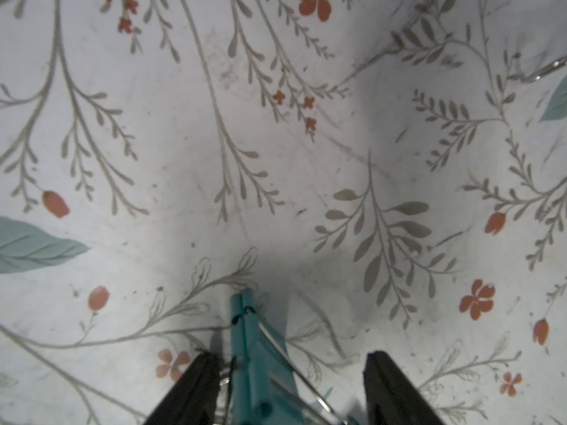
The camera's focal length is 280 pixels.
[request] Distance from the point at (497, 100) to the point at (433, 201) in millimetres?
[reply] roughly 44 mm
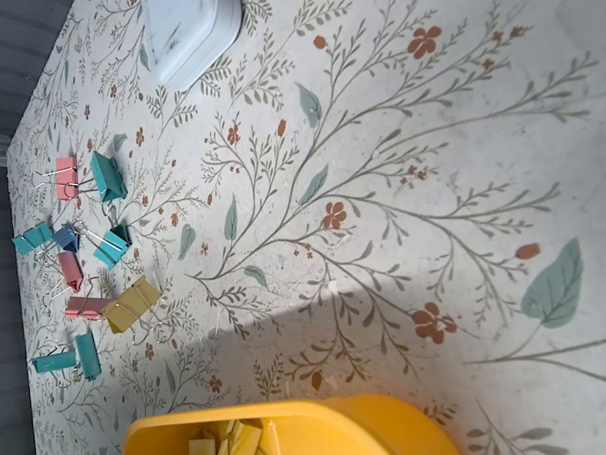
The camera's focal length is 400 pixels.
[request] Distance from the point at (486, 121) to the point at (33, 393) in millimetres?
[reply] roughly 764 mm
